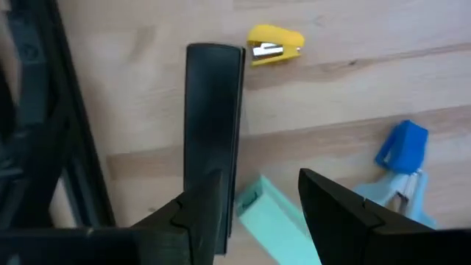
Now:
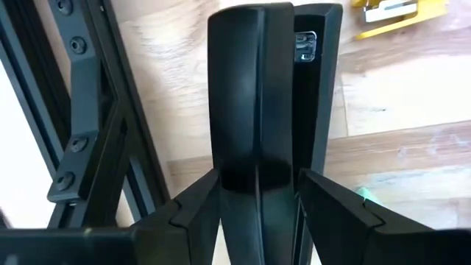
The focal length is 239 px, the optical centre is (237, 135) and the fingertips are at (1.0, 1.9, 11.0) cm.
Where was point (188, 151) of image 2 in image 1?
[127, 146]
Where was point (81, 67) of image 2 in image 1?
[31, 70]
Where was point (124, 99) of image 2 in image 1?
[69, 100]
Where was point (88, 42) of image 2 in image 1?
[39, 50]
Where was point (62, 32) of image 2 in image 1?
[18, 40]
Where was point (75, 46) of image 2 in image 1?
[27, 52]
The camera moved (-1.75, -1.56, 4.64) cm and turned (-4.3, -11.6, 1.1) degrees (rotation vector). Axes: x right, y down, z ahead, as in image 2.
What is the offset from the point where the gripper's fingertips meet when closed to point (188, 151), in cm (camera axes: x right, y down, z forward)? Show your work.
Same point in image 1: (127, 146)
Lens distortion: small
Corrected for the turn = (127, 146) rotated by (4.3, 11.6, -1.1) degrees = (181, 129)
Disparity in y = 129 - 151 = -22 px
Pixels from centre = 129 - 135 = -6 px
Depth = (focal length * move down - pixels from centre * move ahead) / disparity = (239 * (-1.56) - (-6) * 4.64) / (-22) = (-372.84 - (-27.84)) / (-22) = -345 / (-22) = 15.7 cm
Right of the camera = (x - centre x) * depth / focal length = (188 - 237) * 15.7 / 239 = -3.2 cm
Down from the camera = (y - centre y) * depth / focal length = (151 - 135) * 15.7 / 239 = 1.1 cm
Offset = (right, down, depth) - fingertips = (-3.2, 1.1, 15.7) - (1.0, 1.9, 11.0) = (-4.2, -0.8, 4.7) cm
Is that point where the fingertips would close? no
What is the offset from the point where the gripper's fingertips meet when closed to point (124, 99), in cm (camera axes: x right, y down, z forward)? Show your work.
Same point in image 1: (69, 100)
Lens distortion: small, but the parallax is too slight for a reliable depth
Estimated depth ≈ 14.6 cm
Right of the camera = (x - centre x) * depth / focal length = (124 - 237) * 14.6 / 239 = -6.9 cm
Down from the camera = (y - centre y) * depth / focal length = (99 - 135) * 14.6 / 239 = -2.2 cm
Offset = (right, down, depth) - fingertips = (-6.9, -2.2, 14.6) - (1.0, 1.9, 11.0) = (-7.9, -4.1, 3.6) cm
Is that point where the fingertips would close? no
